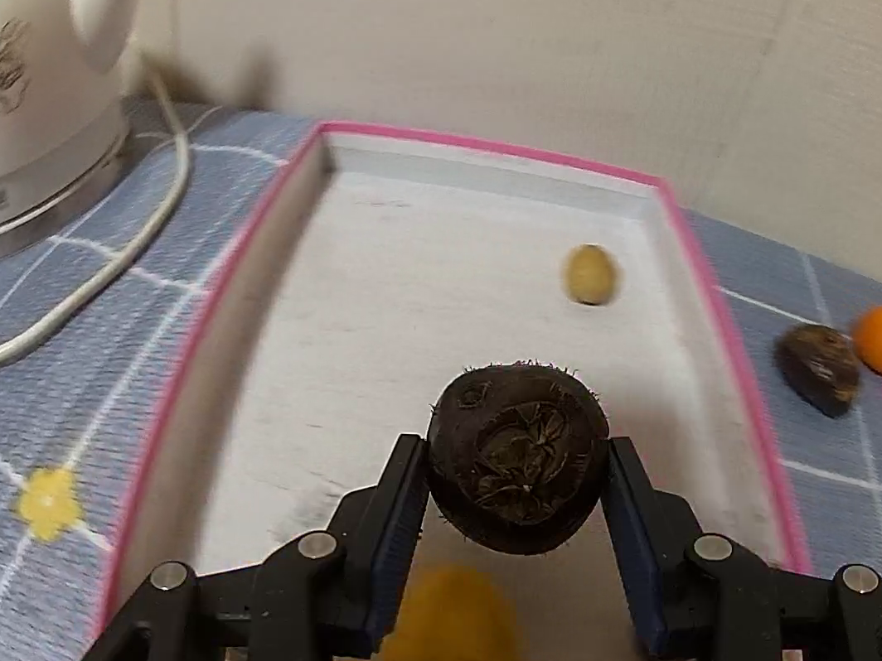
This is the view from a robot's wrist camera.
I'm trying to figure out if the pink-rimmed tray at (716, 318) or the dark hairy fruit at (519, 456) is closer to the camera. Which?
The dark hairy fruit.
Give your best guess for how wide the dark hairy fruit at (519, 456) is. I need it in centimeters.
3.9 cm.
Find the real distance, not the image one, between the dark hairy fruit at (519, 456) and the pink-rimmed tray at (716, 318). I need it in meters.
0.128 m.
